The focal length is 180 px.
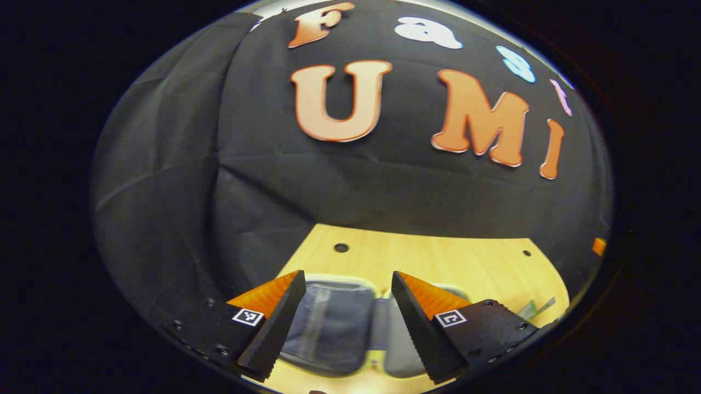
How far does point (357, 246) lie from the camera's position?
24.29 inches

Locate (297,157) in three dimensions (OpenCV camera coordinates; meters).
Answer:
(-0.178, -0.167, 0.567)

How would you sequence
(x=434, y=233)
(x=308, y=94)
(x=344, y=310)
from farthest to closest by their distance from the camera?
1. (x=434, y=233)
2. (x=308, y=94)
3. (x=344, y=310)

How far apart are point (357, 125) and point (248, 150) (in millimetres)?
405

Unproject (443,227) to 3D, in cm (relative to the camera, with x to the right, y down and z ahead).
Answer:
(37.3, 12.5, 61.4)

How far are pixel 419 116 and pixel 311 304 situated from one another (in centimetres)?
63.9

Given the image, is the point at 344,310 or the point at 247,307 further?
the point at 344,310

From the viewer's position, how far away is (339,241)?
64.7 cm

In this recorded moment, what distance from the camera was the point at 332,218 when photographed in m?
0.712

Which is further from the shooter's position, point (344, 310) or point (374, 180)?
point (374, 180)

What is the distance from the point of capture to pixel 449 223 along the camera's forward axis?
1.941 feet

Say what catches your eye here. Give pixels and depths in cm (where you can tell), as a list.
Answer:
- wooden table [438, 262]: 51.4 cm
- suitcase [333, 328]: 27.3 cm
- thin greenish sachet [529, 310]

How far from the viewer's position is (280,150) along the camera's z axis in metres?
0.553

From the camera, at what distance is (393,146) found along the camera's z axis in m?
0.509

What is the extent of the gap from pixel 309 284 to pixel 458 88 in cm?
75.4

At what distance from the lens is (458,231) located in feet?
1.966

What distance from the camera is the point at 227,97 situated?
1.433ft

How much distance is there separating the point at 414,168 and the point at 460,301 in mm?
518
